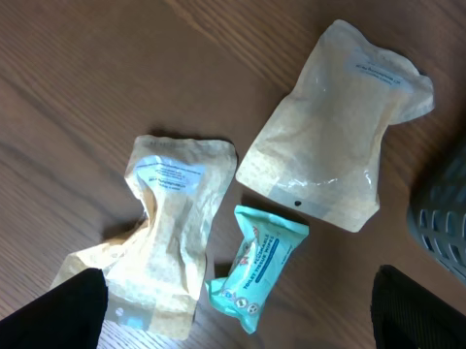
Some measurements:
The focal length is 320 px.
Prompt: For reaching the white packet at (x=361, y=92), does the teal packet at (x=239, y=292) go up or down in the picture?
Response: Up.

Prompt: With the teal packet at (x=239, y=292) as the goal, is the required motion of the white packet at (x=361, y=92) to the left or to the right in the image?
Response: Left.

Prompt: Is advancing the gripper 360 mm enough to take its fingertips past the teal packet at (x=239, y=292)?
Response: Yes.

